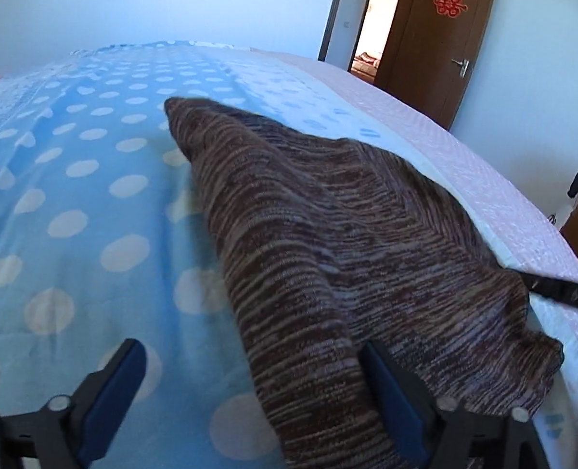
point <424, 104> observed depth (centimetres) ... 209.6
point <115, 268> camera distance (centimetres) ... 13.9
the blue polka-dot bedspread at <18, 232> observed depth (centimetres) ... 13.5
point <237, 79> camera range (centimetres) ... 48.3
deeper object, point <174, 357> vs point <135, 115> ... point <135, 115>
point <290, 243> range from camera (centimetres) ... 12.0
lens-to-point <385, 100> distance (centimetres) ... 73.5
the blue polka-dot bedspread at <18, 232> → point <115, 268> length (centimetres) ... 8.9
